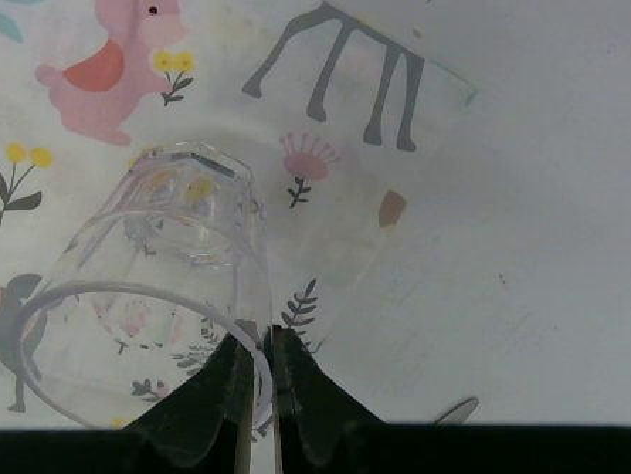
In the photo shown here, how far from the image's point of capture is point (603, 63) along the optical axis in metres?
0.231

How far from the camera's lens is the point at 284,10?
194mm

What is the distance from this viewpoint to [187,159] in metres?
0.206

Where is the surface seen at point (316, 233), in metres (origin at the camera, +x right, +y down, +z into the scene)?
(0.000, -0.001, 0.233)

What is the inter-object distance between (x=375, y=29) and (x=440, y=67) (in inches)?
1.18

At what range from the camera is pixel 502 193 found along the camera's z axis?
0.807ft

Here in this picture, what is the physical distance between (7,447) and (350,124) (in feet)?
0.645

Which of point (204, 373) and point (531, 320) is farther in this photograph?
point (531, 320)

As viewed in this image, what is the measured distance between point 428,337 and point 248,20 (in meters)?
0.164

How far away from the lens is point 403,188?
23.4 cm

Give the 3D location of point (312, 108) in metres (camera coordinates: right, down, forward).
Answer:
(-0.001, -0.048, 0.211)

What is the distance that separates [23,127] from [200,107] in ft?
0.205

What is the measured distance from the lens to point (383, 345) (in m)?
0.268

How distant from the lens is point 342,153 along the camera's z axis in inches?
8.70

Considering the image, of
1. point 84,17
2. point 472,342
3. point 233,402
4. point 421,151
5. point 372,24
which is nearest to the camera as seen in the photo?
point 233,402

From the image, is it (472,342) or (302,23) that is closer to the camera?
(302,23)

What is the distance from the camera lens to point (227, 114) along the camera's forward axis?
204 millimetres
